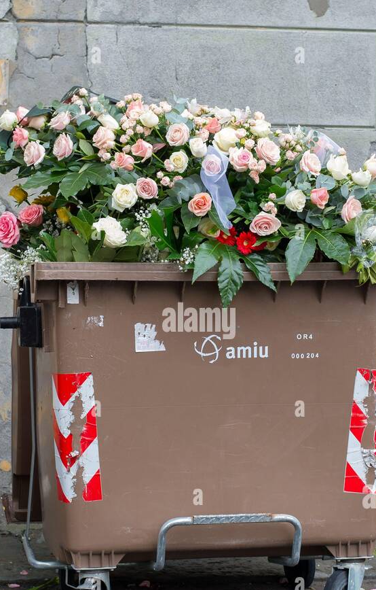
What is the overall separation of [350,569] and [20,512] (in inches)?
58.8

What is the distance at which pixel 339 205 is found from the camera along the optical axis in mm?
3909

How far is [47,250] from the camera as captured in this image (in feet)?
12.9

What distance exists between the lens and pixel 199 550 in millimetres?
3918

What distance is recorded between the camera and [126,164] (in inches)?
152

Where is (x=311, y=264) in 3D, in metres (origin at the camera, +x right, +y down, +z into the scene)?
(0.45, -0.11, 3.87)

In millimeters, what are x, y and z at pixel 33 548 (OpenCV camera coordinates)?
(-796, 1305, 5378)

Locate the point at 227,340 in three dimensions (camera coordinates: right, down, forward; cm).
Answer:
(14, 17, 389)

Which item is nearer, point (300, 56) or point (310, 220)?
point (310, 220)

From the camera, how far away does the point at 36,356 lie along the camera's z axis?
428 centimetres

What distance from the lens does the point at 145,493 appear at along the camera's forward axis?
386 centimetres

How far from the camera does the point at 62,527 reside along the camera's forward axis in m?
3.93

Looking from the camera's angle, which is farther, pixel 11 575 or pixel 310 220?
pixel 11 575

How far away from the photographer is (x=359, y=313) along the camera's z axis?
3976 mm

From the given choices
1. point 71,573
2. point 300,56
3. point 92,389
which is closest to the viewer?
point 92,389

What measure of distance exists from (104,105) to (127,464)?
4.57ft

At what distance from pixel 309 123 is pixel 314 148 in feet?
7.44

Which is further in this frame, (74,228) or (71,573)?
(71,573)

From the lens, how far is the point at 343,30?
20.7 feet

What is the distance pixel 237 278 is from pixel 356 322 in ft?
1.77

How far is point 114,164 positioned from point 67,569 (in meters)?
1.62

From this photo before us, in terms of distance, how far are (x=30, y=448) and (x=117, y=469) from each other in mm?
906

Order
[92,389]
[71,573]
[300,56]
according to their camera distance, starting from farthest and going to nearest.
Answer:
[300,56] > [71,573] > [92,389]
